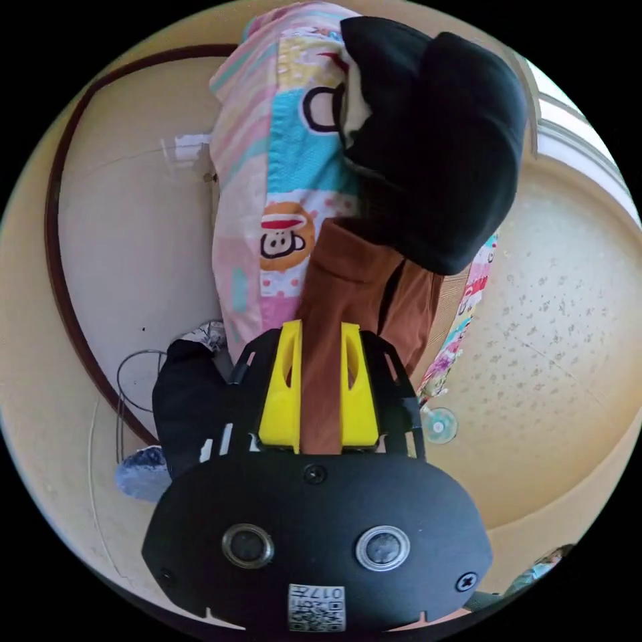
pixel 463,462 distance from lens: 137 cm
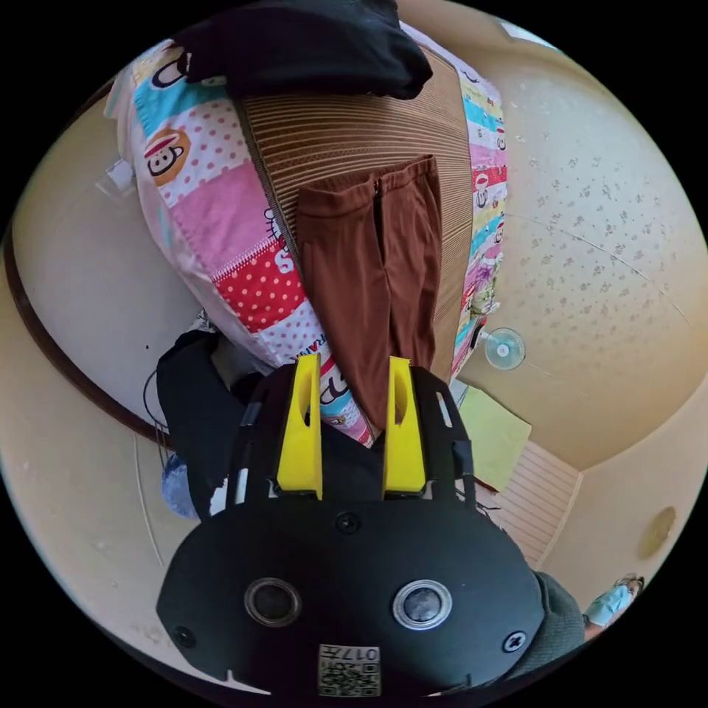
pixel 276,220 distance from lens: 22 cm
